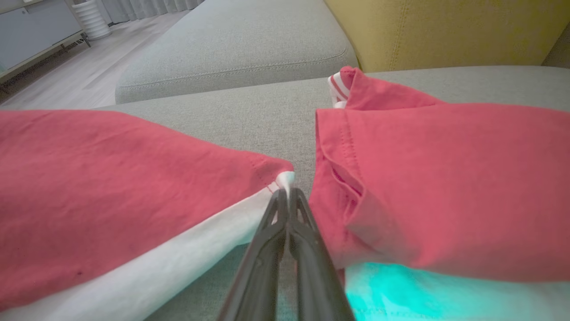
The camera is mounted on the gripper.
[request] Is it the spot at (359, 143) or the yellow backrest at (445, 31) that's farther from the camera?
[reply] yellow backrest at (445, 31)
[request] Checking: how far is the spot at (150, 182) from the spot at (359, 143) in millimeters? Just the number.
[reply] 112
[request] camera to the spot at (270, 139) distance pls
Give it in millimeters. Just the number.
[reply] 188
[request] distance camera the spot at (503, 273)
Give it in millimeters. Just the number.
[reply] 75
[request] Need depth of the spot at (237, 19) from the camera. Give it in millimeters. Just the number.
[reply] 561
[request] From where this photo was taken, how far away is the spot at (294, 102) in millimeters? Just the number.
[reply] 235
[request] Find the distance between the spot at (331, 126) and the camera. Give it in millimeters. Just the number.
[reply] 121
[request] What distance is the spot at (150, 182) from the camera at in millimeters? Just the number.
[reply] 116
